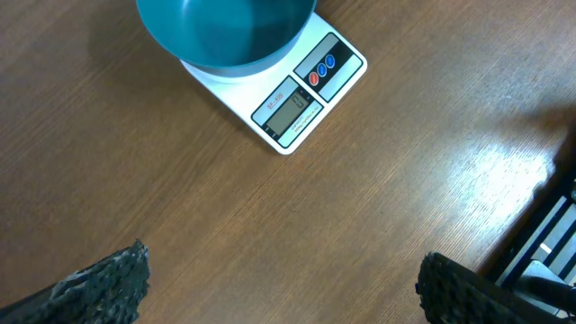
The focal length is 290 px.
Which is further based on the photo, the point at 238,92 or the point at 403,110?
the point at 403,110

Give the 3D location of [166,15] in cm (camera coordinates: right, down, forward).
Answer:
(-12.4, -15.0, 29.7)

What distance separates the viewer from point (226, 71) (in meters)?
0.265

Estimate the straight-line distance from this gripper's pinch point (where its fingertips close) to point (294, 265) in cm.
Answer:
24.9

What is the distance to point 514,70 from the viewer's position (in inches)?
14.31

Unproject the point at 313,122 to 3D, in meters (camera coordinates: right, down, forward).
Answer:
(0.029, -0.046, 0.337)

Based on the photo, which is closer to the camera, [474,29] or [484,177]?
[484,177]

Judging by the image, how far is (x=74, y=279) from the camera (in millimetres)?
70

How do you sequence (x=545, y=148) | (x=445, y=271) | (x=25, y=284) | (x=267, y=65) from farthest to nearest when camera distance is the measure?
(x=545, y=148)
(x=25, y=284)
(x=267, y=65)
(x=445, y=271)

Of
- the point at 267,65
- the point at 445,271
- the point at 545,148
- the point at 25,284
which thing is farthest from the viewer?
the point at 545,148

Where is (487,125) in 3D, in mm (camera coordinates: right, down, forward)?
(243, -45, 354)

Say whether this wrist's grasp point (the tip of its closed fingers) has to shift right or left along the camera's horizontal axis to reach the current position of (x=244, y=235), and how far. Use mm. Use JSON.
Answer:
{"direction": "left", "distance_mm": 49}

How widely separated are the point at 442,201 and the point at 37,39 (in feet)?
1.758

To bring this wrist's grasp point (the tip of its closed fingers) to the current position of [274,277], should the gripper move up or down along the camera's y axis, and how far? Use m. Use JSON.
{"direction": "down", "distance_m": 0.096}

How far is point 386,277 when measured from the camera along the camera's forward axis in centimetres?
32.9

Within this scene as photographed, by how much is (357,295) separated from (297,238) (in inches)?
3.65

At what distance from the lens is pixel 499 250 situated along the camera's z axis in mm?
335

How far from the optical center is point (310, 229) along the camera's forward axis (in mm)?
336

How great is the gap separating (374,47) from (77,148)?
0.383m

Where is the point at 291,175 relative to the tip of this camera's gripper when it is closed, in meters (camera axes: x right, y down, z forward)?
(0.004, -0.018, 0.248)

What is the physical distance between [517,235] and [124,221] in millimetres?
456

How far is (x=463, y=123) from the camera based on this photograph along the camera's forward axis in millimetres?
354

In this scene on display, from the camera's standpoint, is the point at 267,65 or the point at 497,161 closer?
the point at 267,65

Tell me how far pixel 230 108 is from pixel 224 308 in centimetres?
22.4

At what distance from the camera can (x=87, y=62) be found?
1.183 feet

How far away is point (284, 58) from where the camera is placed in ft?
1.107

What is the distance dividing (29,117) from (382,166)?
429mm
